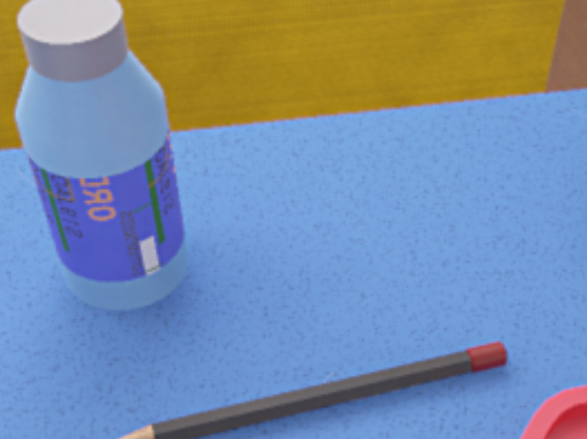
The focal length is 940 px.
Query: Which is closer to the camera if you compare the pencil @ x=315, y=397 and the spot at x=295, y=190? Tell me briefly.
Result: Should be the pencil @ x=315, y=397.
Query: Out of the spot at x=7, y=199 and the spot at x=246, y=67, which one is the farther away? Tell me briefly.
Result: The more distant is the spot at x=246, y=67.
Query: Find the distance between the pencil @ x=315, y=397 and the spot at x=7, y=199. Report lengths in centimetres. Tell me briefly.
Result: 16 cm or so.
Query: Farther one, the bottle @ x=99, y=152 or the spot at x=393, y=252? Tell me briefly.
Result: The spot at x=393, y=252 is the more distant one.
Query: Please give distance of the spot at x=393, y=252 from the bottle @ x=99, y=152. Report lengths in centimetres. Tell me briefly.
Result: Just about 12 cm.
